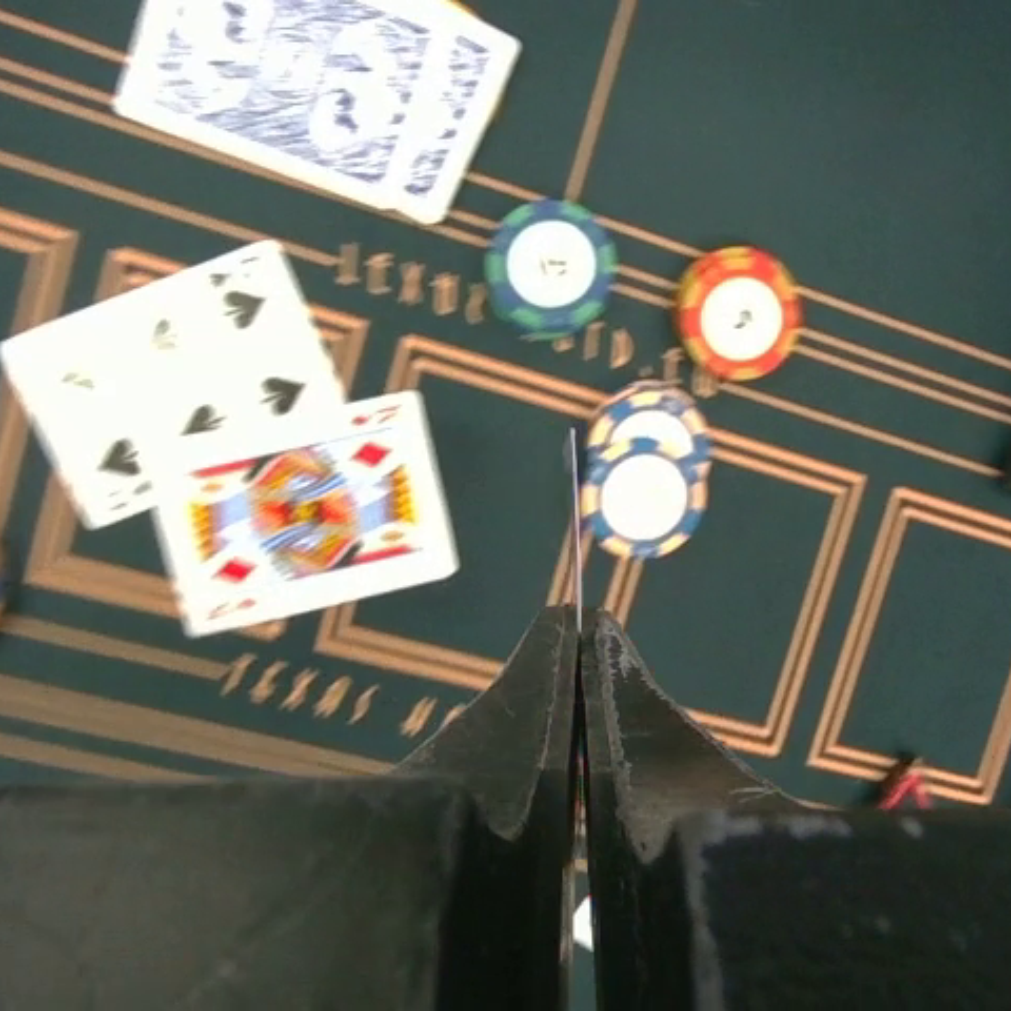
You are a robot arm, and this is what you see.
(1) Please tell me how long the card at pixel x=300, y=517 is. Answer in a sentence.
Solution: My estimate is 3.6 inches.
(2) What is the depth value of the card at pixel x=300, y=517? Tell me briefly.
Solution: Roughly 11.8 inches from the viewpoint.
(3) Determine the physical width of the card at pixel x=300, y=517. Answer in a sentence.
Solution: I'd put it at 2.2 inches.
